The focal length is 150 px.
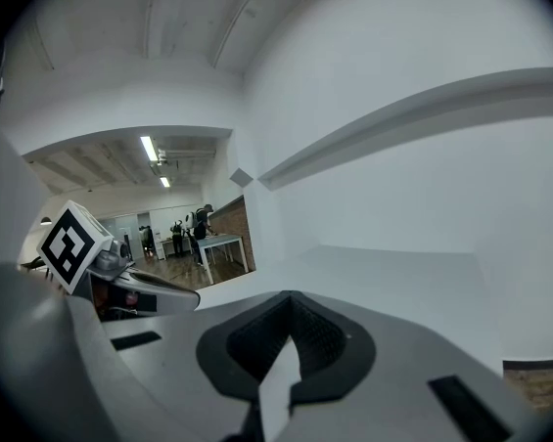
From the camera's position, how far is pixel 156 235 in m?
5.177

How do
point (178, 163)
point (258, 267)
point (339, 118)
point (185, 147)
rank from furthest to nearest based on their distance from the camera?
point (178, 163) → point (185, 147) → point (258, 267) → point (339, 118)

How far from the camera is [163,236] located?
508.3 centimetres

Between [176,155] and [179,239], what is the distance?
3.605 m

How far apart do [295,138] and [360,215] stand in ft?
2.424

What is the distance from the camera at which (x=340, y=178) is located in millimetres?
940

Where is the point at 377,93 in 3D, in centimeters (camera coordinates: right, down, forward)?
(47.9, -63.3, 48.5)

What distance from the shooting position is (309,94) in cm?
82.0

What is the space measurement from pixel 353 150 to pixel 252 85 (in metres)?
1.552

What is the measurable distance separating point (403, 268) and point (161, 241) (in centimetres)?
698.2

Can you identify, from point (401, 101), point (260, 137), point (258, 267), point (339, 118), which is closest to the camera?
point (401, 101)

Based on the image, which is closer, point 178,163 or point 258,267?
point 258,267

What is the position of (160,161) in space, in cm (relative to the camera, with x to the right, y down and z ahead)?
(-275.1, -136.6, 287.9)

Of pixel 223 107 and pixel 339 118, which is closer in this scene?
pixel 339 118

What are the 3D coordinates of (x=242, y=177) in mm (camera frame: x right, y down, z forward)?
(-405, -508, 1679)

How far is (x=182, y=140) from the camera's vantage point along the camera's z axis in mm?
2839

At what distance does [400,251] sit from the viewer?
657 mm

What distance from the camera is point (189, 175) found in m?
4.689

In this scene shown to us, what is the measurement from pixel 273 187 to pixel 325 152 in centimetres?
75.9

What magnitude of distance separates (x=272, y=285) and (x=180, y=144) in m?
3.857

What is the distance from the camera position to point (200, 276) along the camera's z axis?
10.343 feet

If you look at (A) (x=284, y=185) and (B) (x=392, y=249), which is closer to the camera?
(B) (x=392, y=249)

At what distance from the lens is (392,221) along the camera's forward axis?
69.3cm
